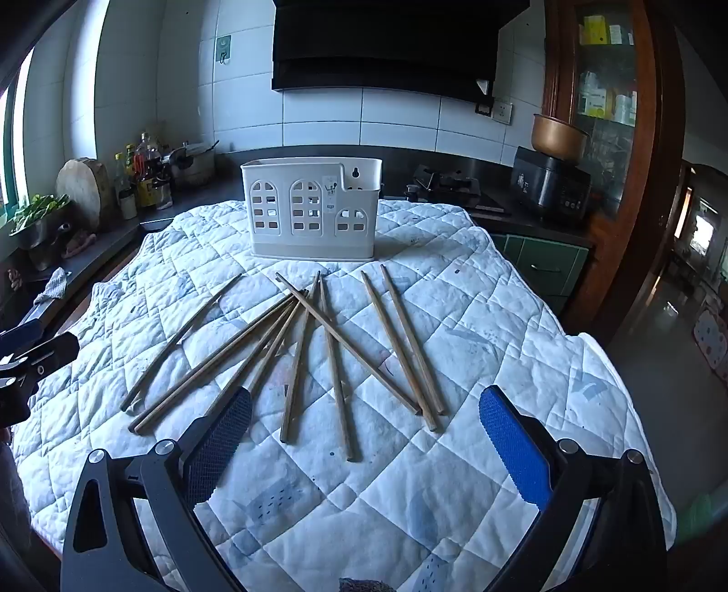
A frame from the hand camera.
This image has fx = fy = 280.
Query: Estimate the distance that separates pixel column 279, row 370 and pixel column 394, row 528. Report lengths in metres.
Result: Roughly 0.162 metres
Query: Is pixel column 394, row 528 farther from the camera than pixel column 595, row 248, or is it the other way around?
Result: Pixel column 595, row 248
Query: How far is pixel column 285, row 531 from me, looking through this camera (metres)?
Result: Roughly 0.133 metres
